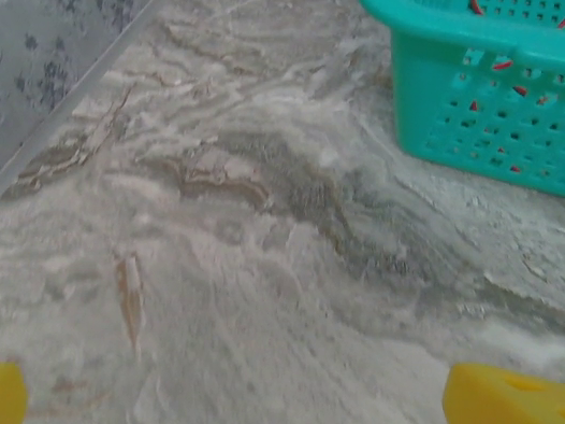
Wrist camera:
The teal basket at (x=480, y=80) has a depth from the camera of 167 mm.
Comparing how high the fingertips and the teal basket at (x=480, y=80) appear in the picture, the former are lower.
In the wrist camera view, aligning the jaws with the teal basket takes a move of 99 mm right and 53 mm up.
